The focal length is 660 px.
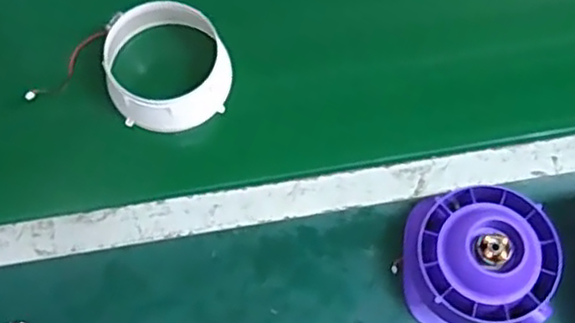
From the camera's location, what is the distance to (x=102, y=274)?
621mm

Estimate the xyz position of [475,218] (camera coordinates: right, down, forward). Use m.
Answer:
(0.170, 0.053, 0.586)

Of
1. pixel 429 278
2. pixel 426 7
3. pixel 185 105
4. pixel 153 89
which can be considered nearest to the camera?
pixel 429 278

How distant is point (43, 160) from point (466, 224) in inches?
16.86

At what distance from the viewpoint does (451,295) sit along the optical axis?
0.576 m

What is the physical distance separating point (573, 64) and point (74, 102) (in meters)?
0.567

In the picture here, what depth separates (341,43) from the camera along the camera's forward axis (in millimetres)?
863

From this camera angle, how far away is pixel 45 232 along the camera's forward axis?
0.636 m

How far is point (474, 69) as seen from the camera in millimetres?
832

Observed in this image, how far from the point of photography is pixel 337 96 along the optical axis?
2.833 feet

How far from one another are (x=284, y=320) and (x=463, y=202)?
19.9 centimetres

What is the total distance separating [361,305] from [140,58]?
1.159 ft

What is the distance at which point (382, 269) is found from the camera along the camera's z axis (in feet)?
2.043

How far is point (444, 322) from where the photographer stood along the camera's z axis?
60.7 cm

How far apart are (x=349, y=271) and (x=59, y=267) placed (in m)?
0.274

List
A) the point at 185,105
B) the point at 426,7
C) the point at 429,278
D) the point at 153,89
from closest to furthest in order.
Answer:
the point at 429,278
the point at 185,105
the point at 153,89
the point at 426,7

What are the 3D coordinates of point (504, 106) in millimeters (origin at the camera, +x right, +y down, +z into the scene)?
(268, -66, 814)

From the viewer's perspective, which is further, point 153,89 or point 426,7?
point 426,7

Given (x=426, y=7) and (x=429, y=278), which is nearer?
(x=429, y=278)

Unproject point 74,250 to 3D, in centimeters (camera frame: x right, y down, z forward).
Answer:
(-20.3, 8.6, 62.9)

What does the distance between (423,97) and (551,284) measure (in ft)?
1.115

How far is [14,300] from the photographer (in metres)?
0.609
